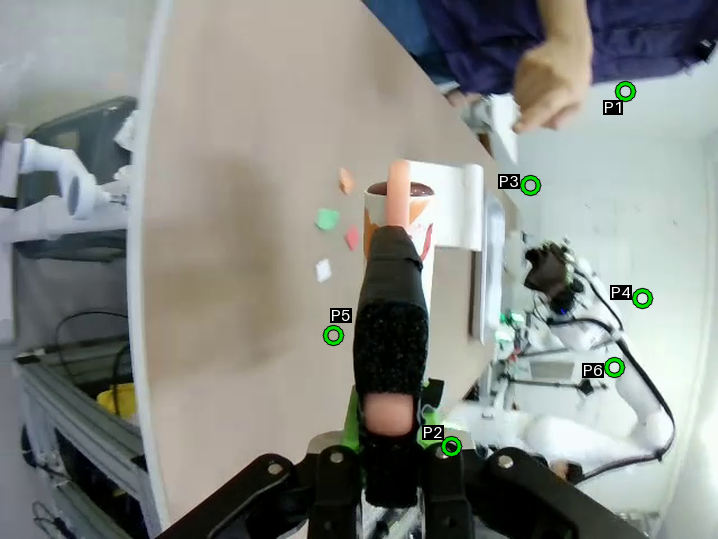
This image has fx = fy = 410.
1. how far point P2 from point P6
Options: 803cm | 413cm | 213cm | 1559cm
413cm
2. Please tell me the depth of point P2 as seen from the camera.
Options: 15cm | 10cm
10cm
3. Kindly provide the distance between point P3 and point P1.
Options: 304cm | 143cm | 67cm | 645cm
143cm
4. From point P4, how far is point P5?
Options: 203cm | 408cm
408cm
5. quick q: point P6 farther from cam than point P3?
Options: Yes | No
No
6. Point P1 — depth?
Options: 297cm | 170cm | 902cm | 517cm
297cm
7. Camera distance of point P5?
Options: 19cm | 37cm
37cm
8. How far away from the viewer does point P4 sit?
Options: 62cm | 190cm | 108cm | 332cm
332cm
